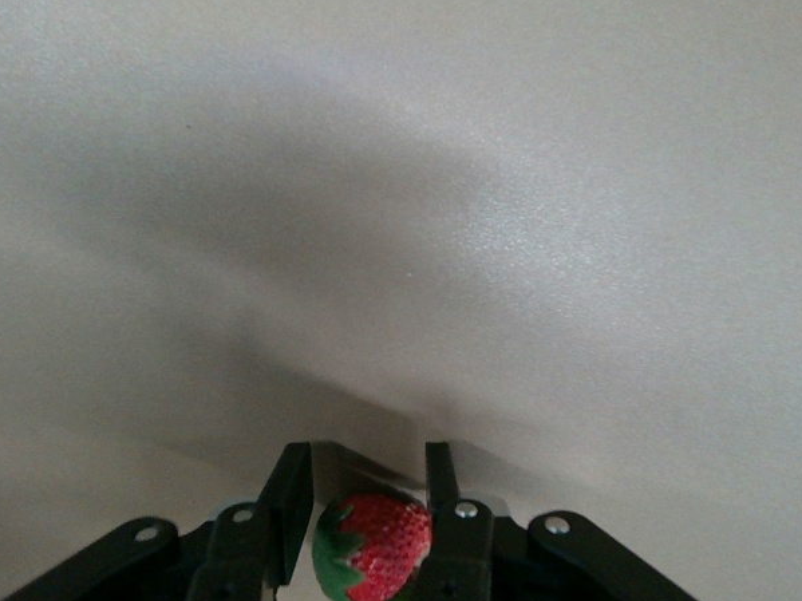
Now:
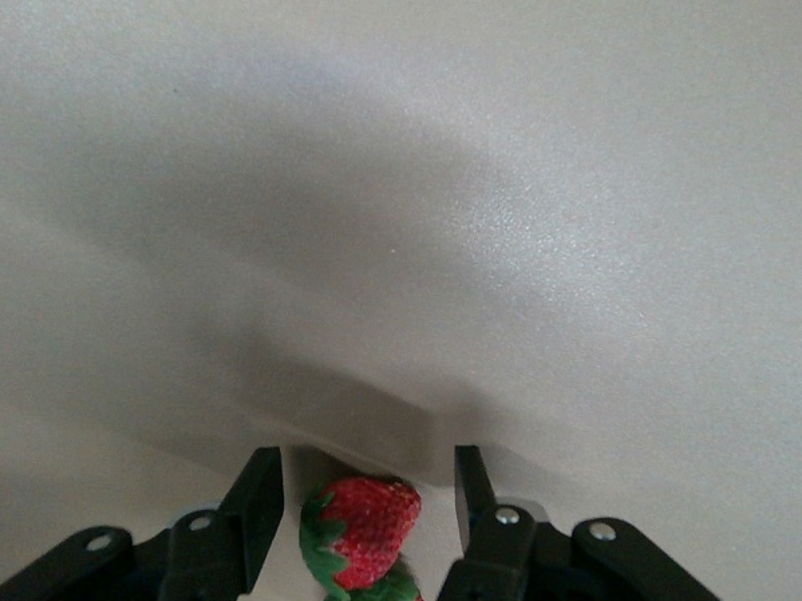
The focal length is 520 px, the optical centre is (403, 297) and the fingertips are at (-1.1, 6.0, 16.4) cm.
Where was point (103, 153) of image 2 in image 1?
[100, 162]
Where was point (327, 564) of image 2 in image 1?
[341, 577]
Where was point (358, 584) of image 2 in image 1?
out of view
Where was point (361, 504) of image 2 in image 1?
[379, 520]
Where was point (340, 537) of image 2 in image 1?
[357, 551]
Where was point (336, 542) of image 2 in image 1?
[353, 556]
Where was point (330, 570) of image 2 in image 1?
[343, 584]
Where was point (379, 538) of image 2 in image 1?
[394, 556]
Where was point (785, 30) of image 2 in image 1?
[787, 41]
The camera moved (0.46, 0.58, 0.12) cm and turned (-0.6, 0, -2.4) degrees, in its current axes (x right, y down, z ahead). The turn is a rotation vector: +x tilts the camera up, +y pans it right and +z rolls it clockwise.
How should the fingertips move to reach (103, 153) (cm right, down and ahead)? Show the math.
Same point in image 1: (100, 162)
Lens distortion: small
Corrected for the turn = (100, 162) rotated by (0.6, 0, 2.4) degrees = (105, 144)
Parallax in y = 144 − 153 = -9 px, too small to triangulate
Depth by eye ≈ 14.7 cm
Right of the camera = (x − centre x) × depth / focal length = (103 − 403) × 14.7 / 520 = -8.5 cm
Down from the camera = (y − centre y) × depth / focal length = (153 − 297) × 14.7 / 520 = -4.1 cm
Offset = (right, down, depth) − fingertips = (-8.5, -4.1, 14.7) − (-1.1, 6.0, 16.4) = (-7.4, -10.1, -1.7) cm
Would the fingertips close on that exact spot? no
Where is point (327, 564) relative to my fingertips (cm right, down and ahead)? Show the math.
Same point in image 1: (341, 577)
Lens distortion: small
Corrected for the turn = (341, 577) rotated by (0.6, 0, 2.4) degrees = (330, 567)
Parallax in x = 330 − 327 = 3 px, too small to triangulate
Depth by eye ≈ 15.0 cm
Right of the camera = (x − centre x) × depth / focal length = (327 − 403) × 15.0 / 520 = -2.2 cm
Down from the camera = (y − centre y) × depth / focal length = (564 − 297) × 15.0 / 520 = 7.7 cm
Offset = (right, down, depth) − fingertips = (-2.2, 7.7, 15.0) − (-1.1, 6.0, 16.4) = (-1.1, 1.7, -1.4) cm
Would the fingertips close on that exact spot? maybe
